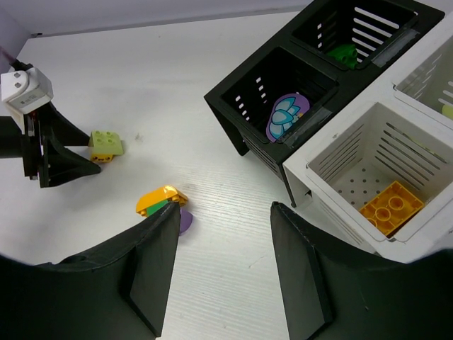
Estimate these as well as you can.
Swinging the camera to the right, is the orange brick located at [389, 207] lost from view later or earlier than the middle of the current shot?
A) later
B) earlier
A
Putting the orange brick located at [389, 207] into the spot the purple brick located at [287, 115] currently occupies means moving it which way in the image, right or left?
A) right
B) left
B
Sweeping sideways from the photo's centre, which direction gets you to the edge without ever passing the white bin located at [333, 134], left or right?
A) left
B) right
A
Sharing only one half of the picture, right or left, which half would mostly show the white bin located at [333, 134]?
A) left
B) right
B
